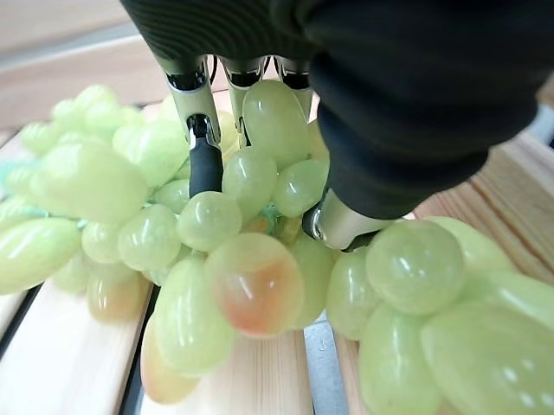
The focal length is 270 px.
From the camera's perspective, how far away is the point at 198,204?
10.3cm

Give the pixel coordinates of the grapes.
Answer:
(251,286)

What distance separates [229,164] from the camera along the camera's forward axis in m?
0.11

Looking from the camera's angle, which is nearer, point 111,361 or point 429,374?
point 429,374

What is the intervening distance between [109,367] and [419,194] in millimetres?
161

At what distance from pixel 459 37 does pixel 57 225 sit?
0.582ft

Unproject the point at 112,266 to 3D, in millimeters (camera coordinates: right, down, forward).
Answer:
(-98, 25, 157)

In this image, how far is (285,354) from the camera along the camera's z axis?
0.14 meters

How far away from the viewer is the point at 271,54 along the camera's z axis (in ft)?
0.27

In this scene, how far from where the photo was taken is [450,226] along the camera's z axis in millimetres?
131

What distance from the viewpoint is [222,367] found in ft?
0.45

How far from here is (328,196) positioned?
0.290 feet

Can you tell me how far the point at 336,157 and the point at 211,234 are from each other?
5.8 centimetres

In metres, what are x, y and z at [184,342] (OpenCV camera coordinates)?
(-0.036, 0.044, 0.099)

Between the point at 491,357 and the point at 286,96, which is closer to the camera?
the point at 491,357

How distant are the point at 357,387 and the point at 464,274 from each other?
6.8cm

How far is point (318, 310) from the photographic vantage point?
0.420 feet
